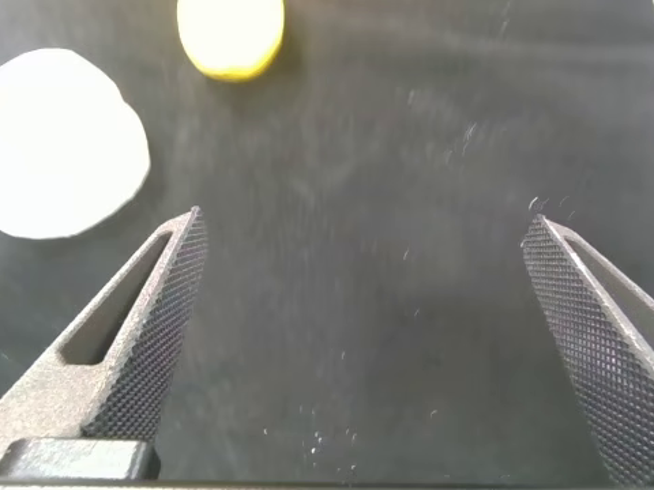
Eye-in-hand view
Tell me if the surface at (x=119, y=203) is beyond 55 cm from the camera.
no

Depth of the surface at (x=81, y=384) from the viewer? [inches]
about 3.0 in

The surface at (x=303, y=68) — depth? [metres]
about 0.310 m

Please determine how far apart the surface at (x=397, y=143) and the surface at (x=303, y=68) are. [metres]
about 0.088 m

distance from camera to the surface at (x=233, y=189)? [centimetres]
about 27.1 cm

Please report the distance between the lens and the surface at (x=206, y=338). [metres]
about 0.235 m

